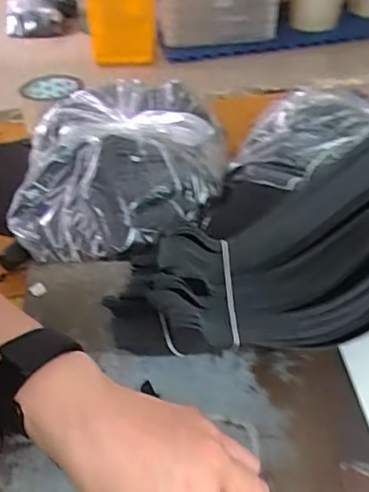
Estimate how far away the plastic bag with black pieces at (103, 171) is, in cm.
64.1
